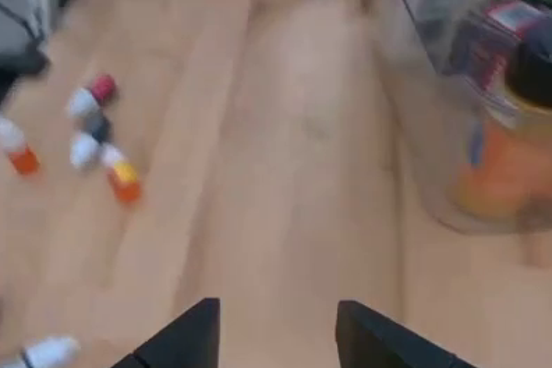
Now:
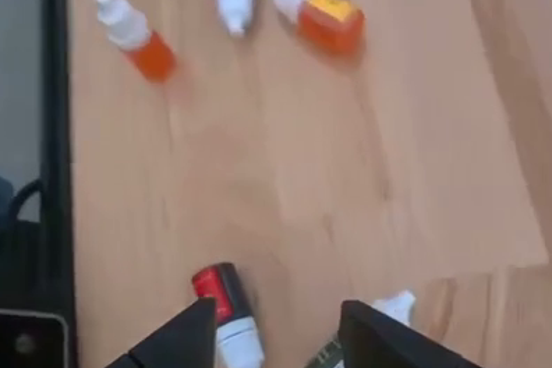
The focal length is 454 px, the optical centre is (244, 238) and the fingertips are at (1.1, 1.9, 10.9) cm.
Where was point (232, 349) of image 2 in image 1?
out of view
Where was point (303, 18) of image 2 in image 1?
[109, 173]
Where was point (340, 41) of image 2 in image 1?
[121, 193]
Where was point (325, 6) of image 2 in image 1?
[123, 172]
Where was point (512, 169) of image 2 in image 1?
[171, 293]
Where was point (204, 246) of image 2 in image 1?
out of view
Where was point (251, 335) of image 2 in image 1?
out of view
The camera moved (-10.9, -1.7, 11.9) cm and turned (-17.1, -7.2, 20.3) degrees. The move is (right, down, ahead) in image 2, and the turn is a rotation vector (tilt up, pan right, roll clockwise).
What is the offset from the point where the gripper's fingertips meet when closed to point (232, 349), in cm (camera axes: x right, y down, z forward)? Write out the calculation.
In image 1: out of view, so can't triangulate
Estimated depth ≈ 16.9 cm
Right of the camera = (x - centre x) · depth / focal length = (232 - 244) · 16.9 / 454 = -0.4 cm
Down from the camera = (y - centre y) · depth / focal length = (349 - 238) · 16.9 / 454 = 4.1 cm
Offset = (right, down, depth) - fingertips = (-0.4, 4.1, 16.9) - (1.1, 1.9, 10.9) = (-1.5, 2.2, 6.0) cm
Is that point where the fingertips would close? no
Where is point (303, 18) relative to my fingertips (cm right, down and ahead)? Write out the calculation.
In image 1: (109, 173)
Lens distortion: small
Corrected for the turn = (109, 173) rotated by (17.1, 7.2, -20.3) degrees = (122, 77)
Disparity in x = 122 - 303 = -181 px
Pixels from centre = 122 - 244 = -122 px
Depth = (focal length · move right - pixels from centre · move ahead) / disparity = (454 · (-10.9) - (-122) · 11.9) / (-181) = (-4948.6 - (-1451.8)) / (-181) = -3496.8 / (-181) = 19.3 cm
Right of the camera = (x - centre x) · depth / focal length = (303 - 244) · 19.3 / 454 = 2.5 cm
Down from the camera = (y - centre y) · depth / focal length = (18 - 238) · 19.3 / 454 = -9.4 cm
Offset = (right, down, depth) - fingertips = (2.5, -9.4, 19.3) - (1.1, 1.9, 10.9) = (1.4, -11.3, 8.4) cm
Is that point where the fingertips would close? no
